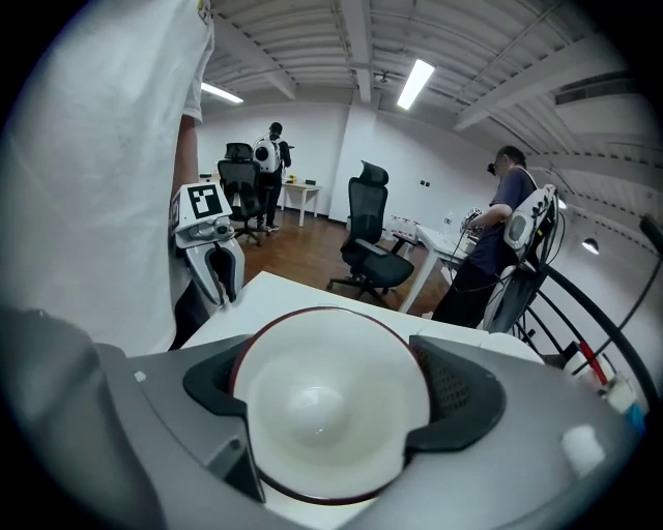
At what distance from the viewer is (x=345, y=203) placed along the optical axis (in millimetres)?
3565

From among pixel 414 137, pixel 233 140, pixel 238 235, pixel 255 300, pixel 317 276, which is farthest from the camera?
pixel 233 140

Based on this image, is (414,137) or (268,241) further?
(414,137)

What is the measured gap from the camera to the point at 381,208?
140.3 centimetres

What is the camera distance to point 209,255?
217mm

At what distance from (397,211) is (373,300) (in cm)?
258.1

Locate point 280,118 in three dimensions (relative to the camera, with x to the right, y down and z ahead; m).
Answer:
(-1.282, -3.516, 2.965)

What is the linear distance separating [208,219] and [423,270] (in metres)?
1.182

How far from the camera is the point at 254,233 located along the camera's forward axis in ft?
7.882

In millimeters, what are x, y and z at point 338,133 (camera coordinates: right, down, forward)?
(135, -2909, 2979)

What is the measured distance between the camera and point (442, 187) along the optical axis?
2.876 metres

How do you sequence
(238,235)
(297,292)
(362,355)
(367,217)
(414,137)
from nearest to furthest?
(362,355) < (297,292) < (367,217) < (238,235) < (414,137)

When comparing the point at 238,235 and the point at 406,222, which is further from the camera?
the point at 406,222

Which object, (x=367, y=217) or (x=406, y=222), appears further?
(x=406, y=222)

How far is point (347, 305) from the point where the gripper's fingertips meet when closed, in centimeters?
21.0

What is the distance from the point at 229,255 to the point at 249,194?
195.2cm

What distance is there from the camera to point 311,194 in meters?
3.650

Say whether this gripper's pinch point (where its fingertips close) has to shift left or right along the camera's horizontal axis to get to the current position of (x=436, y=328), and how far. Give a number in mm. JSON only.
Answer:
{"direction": "right", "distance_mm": 234}

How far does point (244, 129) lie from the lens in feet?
9.996

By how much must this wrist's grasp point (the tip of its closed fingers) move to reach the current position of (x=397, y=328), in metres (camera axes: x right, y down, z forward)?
(0.132, 0.078, 0.170)

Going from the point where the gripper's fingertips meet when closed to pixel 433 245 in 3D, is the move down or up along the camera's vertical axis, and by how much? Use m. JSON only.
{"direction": "up", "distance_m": 0.156}

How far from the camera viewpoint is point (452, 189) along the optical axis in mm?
2823

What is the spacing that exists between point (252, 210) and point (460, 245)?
2.339 m

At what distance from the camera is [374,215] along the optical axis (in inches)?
53.76

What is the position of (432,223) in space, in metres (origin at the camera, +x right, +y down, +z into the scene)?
(2.324, -0.882, 3.230)

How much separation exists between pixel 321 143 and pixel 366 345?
414.1 centimetres

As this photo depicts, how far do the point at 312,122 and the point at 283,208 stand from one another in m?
2.239
